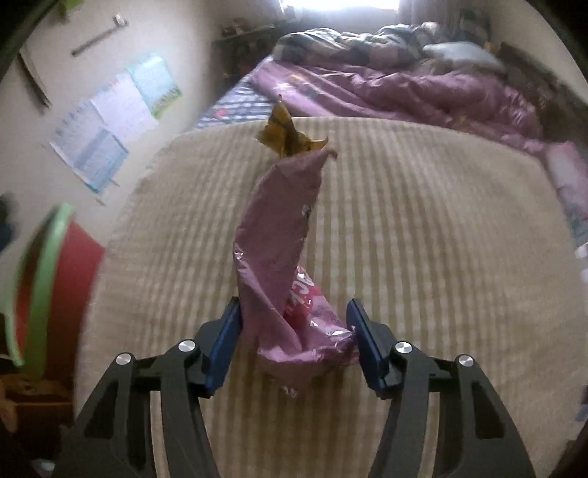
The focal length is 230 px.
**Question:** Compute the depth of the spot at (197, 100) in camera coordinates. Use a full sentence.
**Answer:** The depth of the spot at (197, 100) is 1.691 meters.

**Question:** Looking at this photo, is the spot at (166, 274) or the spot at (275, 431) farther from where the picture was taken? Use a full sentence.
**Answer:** Checking the spot at (166, 274) against the spot at (275, 431), the farther from the camera turns out to be the spot at (166, 274).

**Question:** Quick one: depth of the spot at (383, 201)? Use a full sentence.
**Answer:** The photo places the spot at (383, 201) at a depth of 0.151 meters.

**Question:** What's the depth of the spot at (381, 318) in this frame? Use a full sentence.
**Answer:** The photo places the spot at (381, 318) at a depth of 0.117 meters.

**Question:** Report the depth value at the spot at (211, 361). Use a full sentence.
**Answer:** From the lens, the spot at (211, 361) is about 0.071 meters away.

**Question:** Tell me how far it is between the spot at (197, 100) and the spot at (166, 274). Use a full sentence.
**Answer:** In the real scene, the spot at (197, 100) and the spot at (166, 274) are separated by 2.267 meters, point to point.

